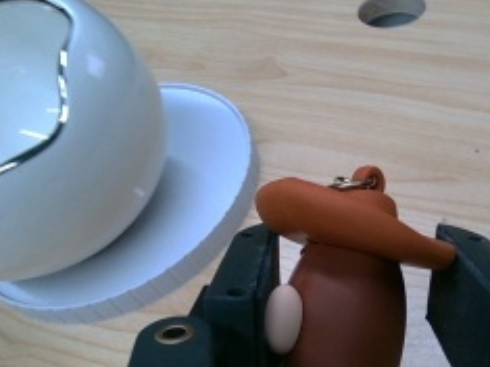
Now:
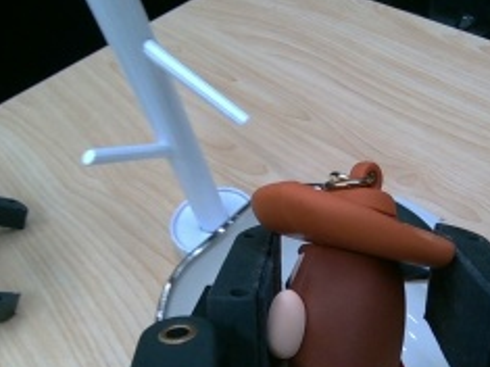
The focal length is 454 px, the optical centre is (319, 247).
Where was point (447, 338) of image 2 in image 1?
on the gripper
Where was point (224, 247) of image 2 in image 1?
out of view
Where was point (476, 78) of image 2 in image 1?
out of view
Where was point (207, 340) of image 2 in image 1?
on the gripper
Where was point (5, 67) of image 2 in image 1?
out of view
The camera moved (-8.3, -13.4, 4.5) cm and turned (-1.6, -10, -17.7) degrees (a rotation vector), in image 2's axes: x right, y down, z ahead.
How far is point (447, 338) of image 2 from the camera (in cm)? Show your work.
Match in image 1: it moves with the camera, so can't triangulate
Estimated depth ≈ 9.5 cm
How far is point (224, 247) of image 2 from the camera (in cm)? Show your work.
Match in image 1: out of view, so can't triangulate
Estimated depth ≈ 19.4 cm
